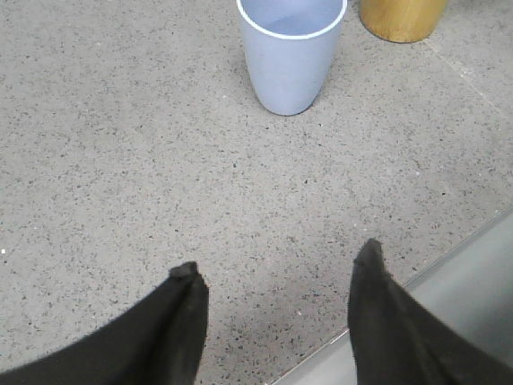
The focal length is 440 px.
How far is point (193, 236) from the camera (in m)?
0.34
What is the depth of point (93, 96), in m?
0.40
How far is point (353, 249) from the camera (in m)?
0.34
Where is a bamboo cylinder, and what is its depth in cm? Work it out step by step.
Pixel: (393, 20)
Edges: (361, 21), (438, 21)
Apparent span = 438 − 361 = 77 px
True span ≈ 7.3 cm
Depth = focal length × true span ÷ apparent span = 440 × 7.3 ÷ 77 = 41.7 cm
